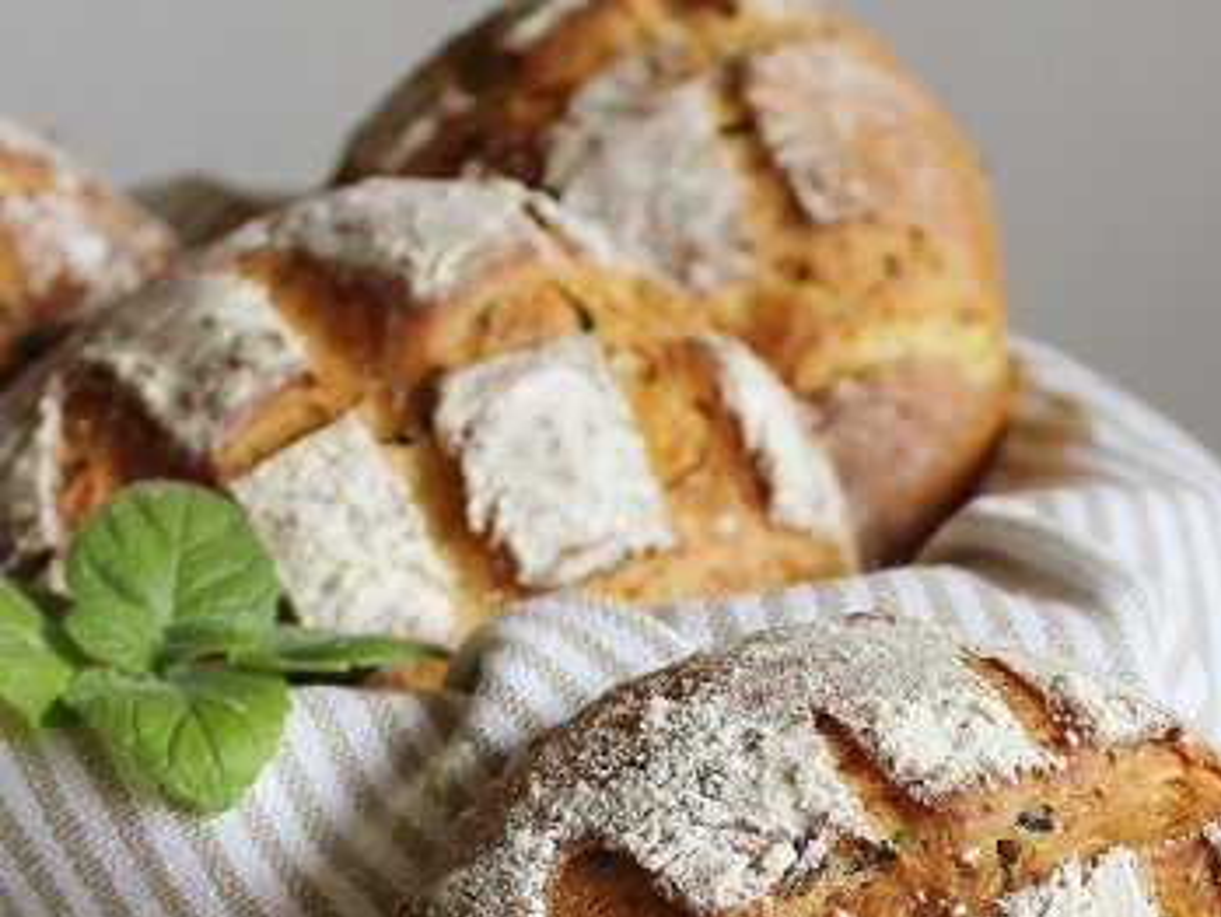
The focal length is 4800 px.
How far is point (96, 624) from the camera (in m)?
0.633
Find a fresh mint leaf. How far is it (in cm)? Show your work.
Position in the image: (292, 649)
Endpoints: (169, 642), (442, 652)
Size in pixels = √((442 − 169)² + (652 − 642)²) = 273 px
Actual size ≈ 3.6 cm
Depth = focal length × actual size / size in pixels = 4800 × 3.6 / 273 = 63.3 cm
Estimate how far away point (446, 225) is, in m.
0.697
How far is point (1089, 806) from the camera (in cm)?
60.2
